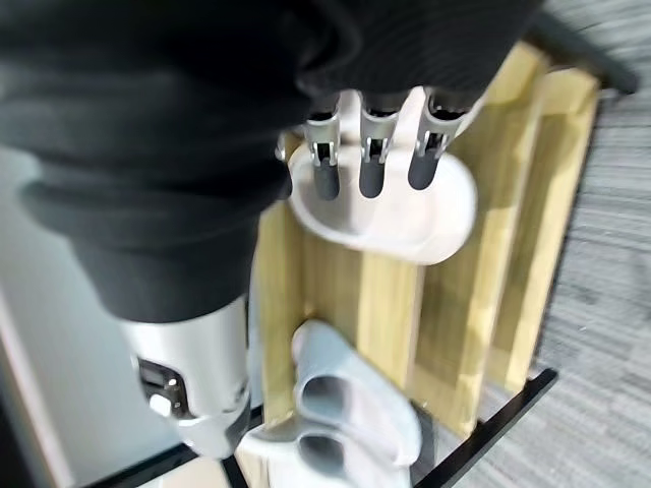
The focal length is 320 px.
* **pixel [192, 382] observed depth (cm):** 6.4
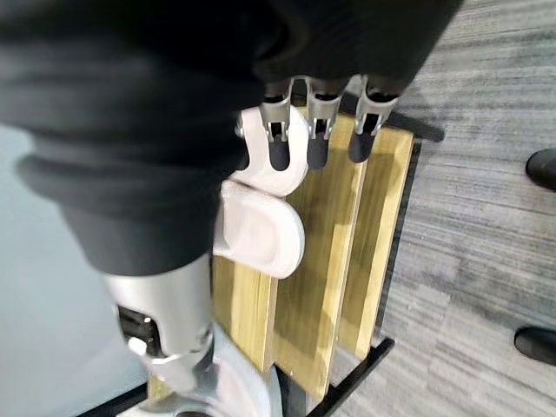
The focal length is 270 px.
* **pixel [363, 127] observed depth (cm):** 14.8
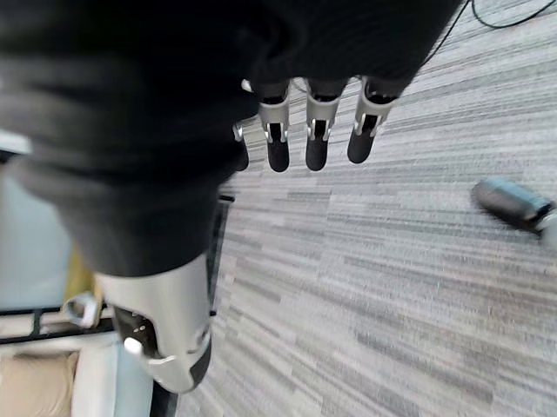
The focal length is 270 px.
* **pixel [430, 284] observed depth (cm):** 61.6
